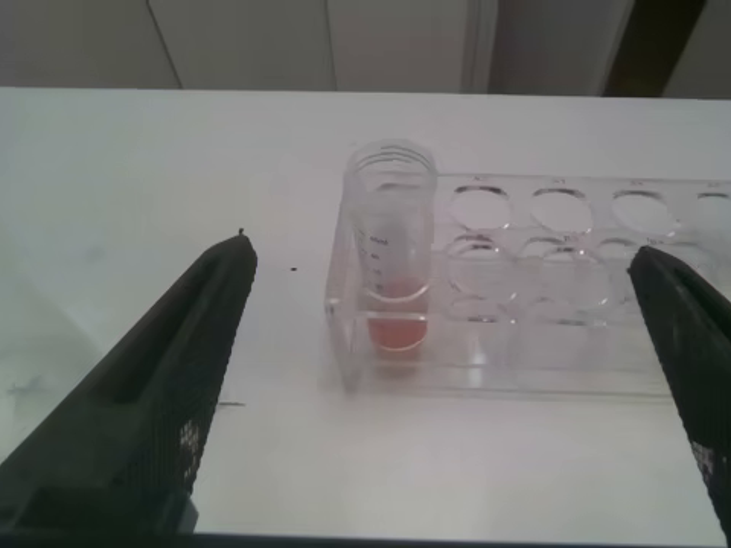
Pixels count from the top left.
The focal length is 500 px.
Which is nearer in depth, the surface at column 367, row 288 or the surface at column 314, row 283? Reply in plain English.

Of the surface at column 367, row 288 and the surface at column 314, row 283, the camera is closer to the surface at column 367, row 288.

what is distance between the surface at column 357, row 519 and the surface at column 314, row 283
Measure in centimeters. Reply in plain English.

Measured in 3D, the distance from the surface at column 357, row 519 to the surface at column 314, row 283 is 12.4 cm.

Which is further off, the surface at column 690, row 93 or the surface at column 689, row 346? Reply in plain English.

Of the surface at column 690, row 93 and the surface at column 689, row 346, the one sitting further away is the surface at column 690, row 93.

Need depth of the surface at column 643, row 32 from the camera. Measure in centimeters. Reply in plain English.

The image puts the surface at column 643, row 32 at a depth of 146.1 cm.

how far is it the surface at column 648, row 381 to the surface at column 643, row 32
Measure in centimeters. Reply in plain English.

Taking depth into account, the surface at column 648, row 381 and the surface at column 643, row 32 are 163.3 cm apart.

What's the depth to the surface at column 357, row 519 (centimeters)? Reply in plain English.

The camera is separated from the surface at column 357, row 519 by 20.5 cm.

